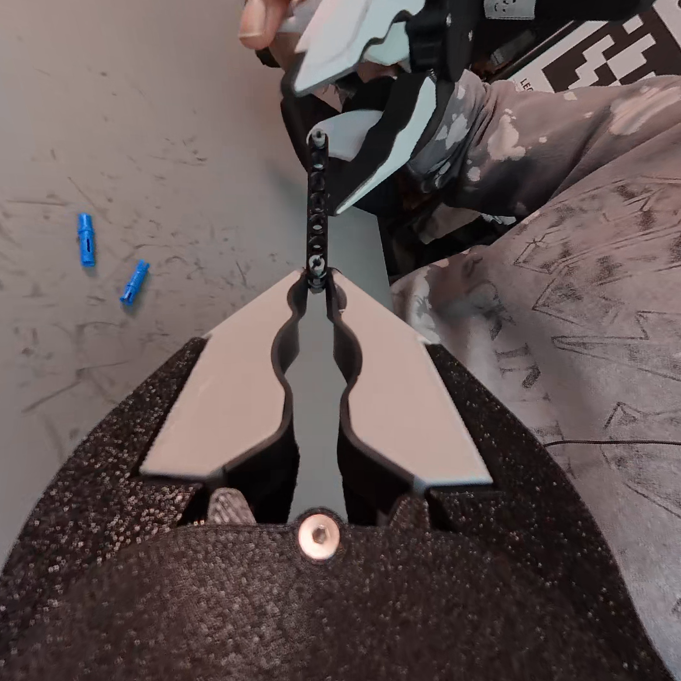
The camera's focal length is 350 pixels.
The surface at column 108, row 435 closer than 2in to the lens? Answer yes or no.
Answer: No
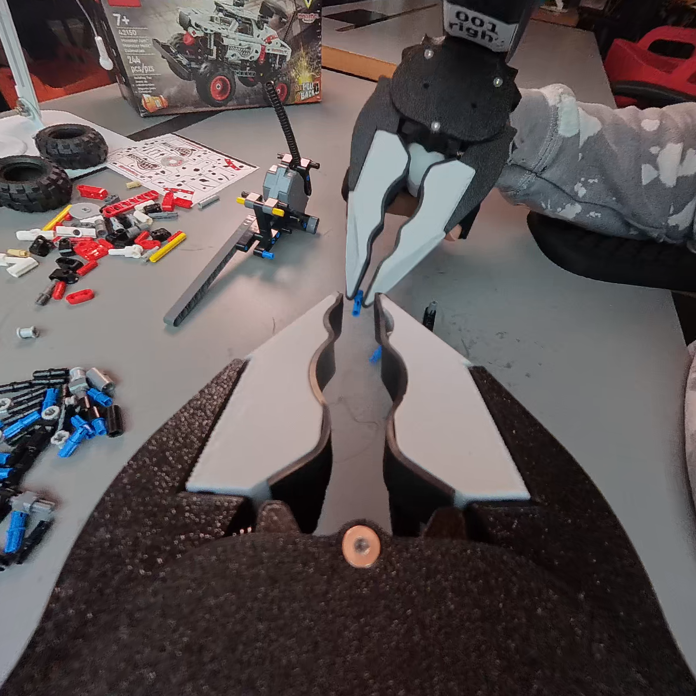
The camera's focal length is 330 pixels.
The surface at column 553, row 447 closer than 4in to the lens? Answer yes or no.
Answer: Yes
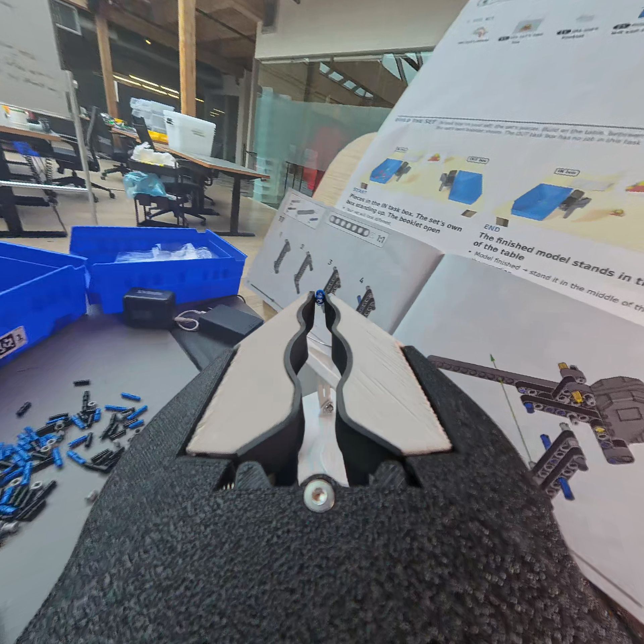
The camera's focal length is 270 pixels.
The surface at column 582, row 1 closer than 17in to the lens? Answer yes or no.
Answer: Yes
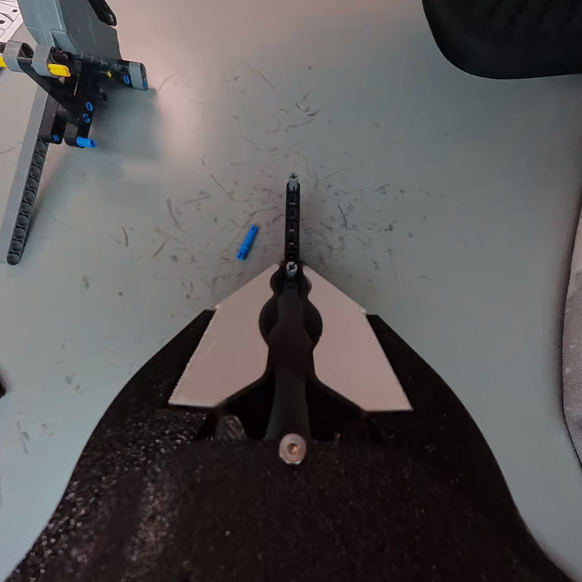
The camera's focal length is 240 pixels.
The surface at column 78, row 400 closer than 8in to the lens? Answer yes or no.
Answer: Yes
